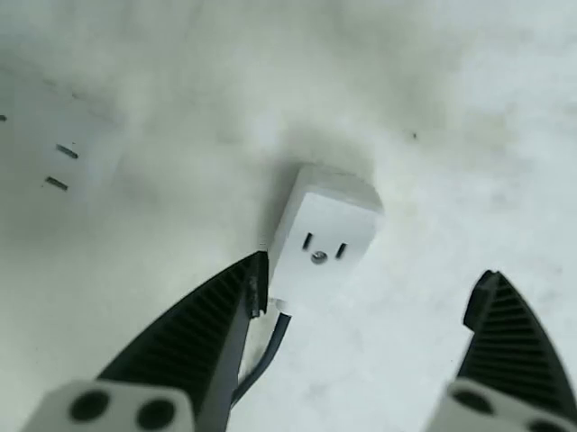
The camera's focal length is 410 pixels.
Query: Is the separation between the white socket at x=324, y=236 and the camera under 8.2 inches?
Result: yes
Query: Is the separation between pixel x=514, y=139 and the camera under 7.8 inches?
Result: yes
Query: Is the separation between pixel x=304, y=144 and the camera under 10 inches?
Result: yes
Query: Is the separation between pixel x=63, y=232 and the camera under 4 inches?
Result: no
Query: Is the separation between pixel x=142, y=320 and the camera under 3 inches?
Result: no
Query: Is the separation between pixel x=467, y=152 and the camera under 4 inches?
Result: no
